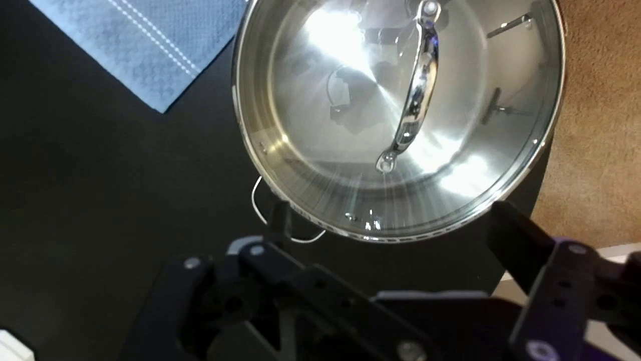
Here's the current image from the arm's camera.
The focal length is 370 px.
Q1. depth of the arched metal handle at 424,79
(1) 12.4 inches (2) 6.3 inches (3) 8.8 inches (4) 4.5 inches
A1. (3) 8.8 inches

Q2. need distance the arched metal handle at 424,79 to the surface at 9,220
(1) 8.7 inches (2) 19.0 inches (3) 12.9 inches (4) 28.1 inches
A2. (2) 19.0 inches

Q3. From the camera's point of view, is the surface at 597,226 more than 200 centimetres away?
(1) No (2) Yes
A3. (1) No

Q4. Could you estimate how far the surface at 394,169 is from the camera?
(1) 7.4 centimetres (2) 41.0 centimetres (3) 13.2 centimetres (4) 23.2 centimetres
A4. (2) 41.0 centimetres

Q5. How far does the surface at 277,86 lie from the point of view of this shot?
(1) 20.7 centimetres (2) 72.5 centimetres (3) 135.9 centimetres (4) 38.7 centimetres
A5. (4) 38.7 centimetres

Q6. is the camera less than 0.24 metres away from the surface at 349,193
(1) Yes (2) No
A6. (2) No

